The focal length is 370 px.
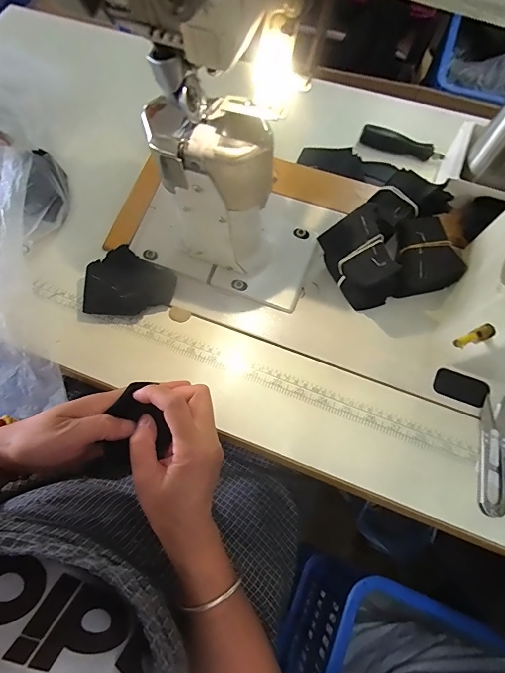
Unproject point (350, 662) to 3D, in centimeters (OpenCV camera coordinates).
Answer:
(15.9, 53.8, 57.8)

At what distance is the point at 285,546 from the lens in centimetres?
48.3

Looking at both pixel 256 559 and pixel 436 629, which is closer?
pixel 256 559

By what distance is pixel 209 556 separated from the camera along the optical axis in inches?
11.45

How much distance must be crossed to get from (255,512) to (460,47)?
143.0 centimetres

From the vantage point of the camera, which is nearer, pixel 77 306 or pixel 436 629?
pixel 77 306

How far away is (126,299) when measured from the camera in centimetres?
39.4

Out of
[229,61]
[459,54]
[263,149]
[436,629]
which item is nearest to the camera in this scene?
[229,61]

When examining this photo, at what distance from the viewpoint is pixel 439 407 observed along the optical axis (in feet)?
1.271

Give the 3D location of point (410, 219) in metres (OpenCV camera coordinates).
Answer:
(0.163, -0.120, 0.409)

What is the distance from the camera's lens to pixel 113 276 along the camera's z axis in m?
0.405

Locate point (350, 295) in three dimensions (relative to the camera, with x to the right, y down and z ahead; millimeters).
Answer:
(103, -41, 407)

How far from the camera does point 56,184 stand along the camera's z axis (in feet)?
1.401

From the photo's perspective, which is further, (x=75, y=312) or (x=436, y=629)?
(x=436, y=629)

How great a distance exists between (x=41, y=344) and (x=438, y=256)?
0.431 meters

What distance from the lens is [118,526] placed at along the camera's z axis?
0.380 meters

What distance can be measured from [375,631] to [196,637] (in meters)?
0.461

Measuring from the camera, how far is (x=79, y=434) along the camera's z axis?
0.275 meters

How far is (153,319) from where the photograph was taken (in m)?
0.415

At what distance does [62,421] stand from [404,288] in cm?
34.9

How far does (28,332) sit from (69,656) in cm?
30.8

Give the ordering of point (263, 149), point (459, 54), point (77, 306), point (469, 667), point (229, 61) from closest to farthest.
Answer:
point (229, 61)
point (263, 149)
point (77, 306)
point (469, 667)
point (459, 54)

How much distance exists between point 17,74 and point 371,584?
82.2 cm
